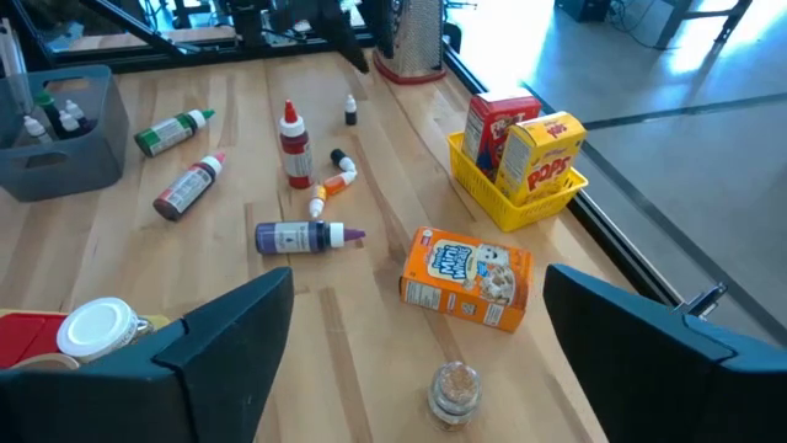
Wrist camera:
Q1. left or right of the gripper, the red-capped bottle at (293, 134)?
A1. Left

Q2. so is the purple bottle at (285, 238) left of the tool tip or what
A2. Yes

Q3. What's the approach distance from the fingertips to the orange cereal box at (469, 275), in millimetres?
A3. 251 mm

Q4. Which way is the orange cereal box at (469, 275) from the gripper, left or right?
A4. Right

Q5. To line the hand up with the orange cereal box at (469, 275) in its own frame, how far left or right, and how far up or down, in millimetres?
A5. 65 mm to the right and 134 mm down

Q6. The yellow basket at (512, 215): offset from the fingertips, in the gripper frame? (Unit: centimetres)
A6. 12.8 cm to the right, 10.5 cm down and 33.6 cm forward

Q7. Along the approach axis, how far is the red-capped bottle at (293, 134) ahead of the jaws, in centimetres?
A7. 38.2 cm

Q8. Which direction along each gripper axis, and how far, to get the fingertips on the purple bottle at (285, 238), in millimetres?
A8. 125 mm to the left, 118 mm down and 303 mm forward

